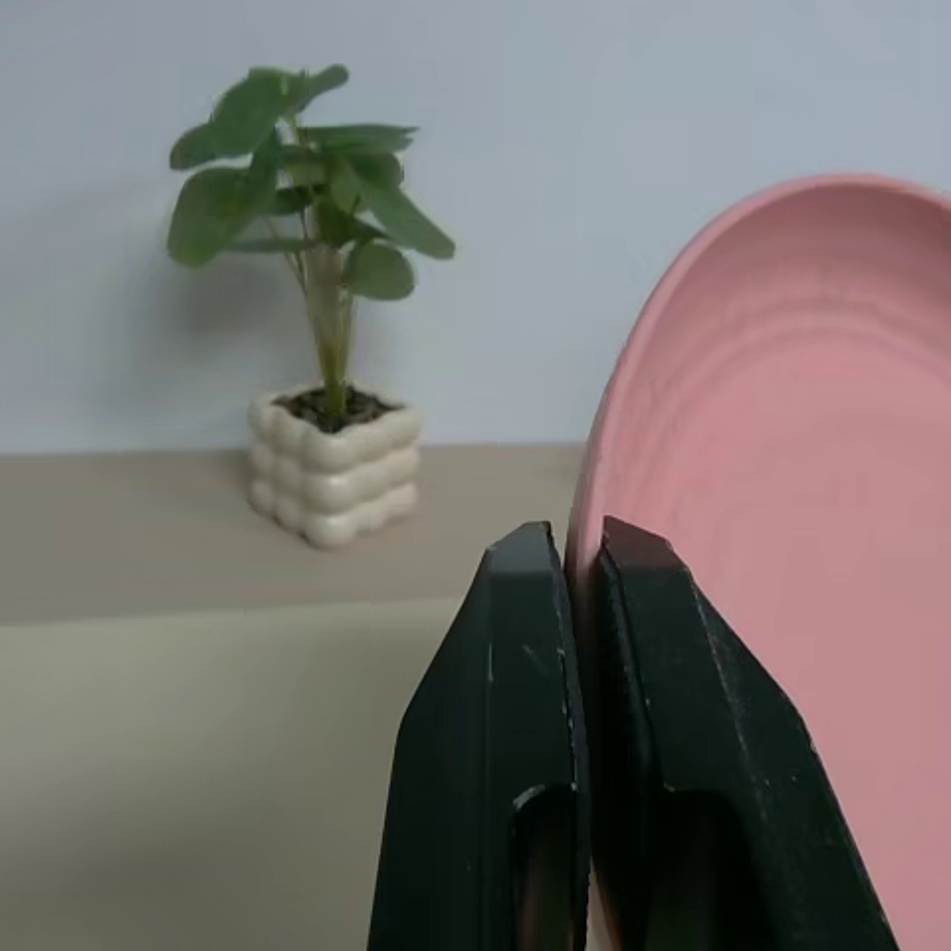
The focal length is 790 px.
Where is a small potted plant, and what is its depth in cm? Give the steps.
Position in the image: (292, 189)
Endpoints: (252, 71), (400, 516)
Span in the image = √((400 - 252)² + (516 - 71)²) = 469 px
True span ≈ 28.6 cm
Distance = focal length × true span / span in the image = 790 × 28.6 / 469 = 48.2 cm
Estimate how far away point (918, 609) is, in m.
0.154
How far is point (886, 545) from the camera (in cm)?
15.6
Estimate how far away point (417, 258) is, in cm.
59.5
